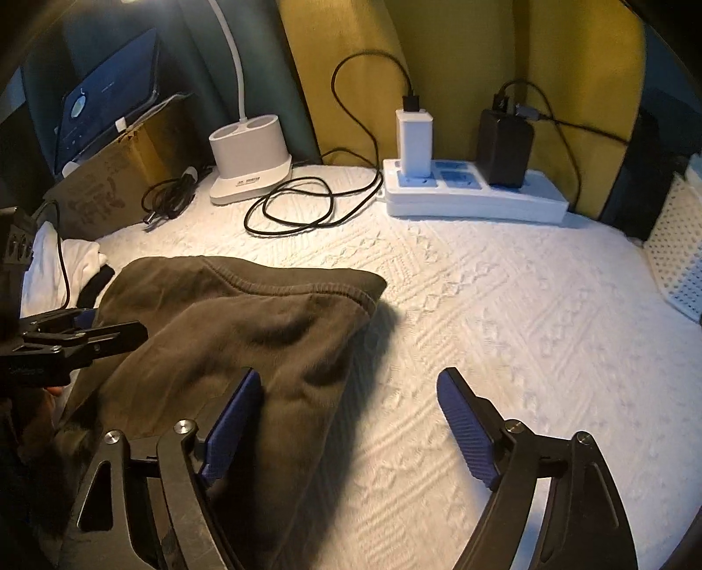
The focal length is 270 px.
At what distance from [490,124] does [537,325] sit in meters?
0.165

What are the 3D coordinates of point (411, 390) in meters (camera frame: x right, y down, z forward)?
(0.034, 0.048, 0.137)

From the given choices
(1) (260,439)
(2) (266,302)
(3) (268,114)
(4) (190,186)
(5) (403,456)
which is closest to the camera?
(1) (260,439)

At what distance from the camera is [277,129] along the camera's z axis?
0.264 meters

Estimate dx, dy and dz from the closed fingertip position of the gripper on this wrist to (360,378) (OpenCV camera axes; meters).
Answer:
(0.006, 0.006, 0.016)

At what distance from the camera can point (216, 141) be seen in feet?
0.828

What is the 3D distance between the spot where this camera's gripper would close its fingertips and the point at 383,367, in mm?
26

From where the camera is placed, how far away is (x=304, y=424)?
0.321 ft

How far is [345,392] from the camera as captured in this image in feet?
0.461

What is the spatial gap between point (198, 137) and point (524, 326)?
44.9cm

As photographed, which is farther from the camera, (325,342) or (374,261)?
(374,261)

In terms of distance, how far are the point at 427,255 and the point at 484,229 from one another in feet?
0.212

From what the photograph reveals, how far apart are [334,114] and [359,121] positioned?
1.20 inches

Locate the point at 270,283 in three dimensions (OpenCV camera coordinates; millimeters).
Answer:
(-46, -10, 154)

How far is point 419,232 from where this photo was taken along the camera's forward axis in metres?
0.212

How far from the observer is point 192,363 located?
0.382ft

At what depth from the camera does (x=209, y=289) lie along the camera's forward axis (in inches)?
6.41

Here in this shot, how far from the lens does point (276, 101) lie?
0.793 ft

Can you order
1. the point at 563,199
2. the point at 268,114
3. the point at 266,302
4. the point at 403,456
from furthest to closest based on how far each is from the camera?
the point at 268,114 > the point at 563,199 > the point at 266,302 > the point at 403,456

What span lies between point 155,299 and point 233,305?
0.076 metres

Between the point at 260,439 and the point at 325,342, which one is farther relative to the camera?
the point at 325,342

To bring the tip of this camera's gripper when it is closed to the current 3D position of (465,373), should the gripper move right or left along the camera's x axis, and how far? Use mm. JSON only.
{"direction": "right", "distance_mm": 65}

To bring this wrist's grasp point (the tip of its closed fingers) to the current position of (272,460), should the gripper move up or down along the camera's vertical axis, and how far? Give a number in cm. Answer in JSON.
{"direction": "down", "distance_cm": 2.4}

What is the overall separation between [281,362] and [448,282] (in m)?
0.124

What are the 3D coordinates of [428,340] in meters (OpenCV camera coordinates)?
(0.047, 0.023, 0.154)

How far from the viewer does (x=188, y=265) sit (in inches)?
6.52
